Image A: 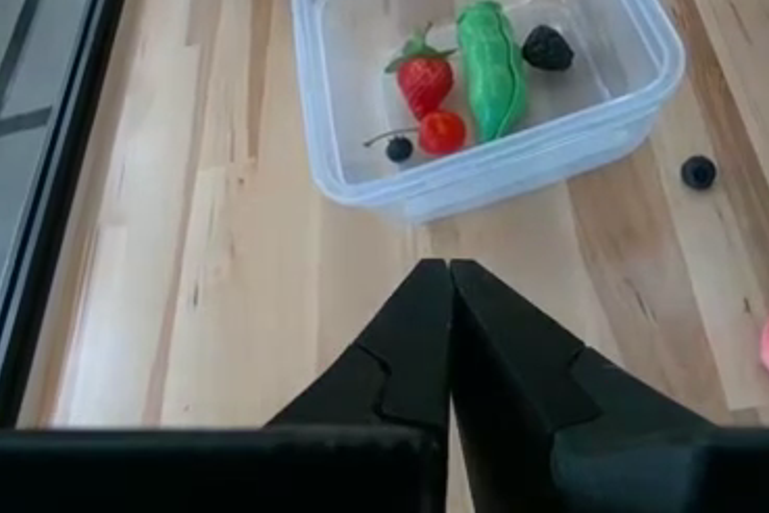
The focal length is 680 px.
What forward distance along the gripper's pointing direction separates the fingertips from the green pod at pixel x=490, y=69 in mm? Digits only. 252
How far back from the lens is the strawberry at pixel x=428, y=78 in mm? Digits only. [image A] 366
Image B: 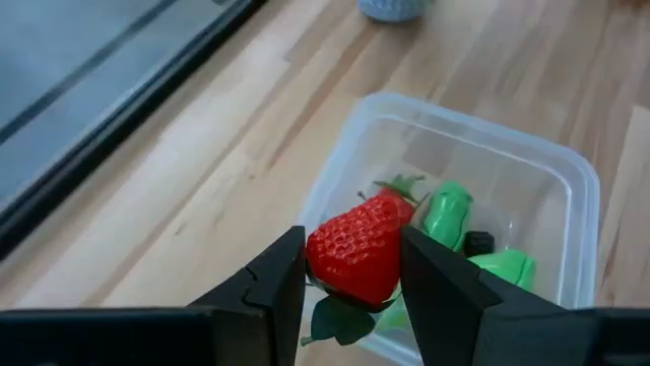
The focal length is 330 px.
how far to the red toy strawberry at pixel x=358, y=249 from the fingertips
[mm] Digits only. 13
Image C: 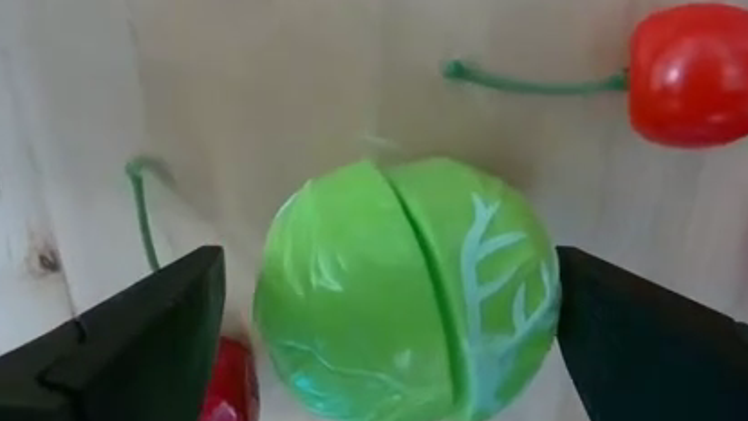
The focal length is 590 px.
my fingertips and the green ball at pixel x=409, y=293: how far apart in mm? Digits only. 19
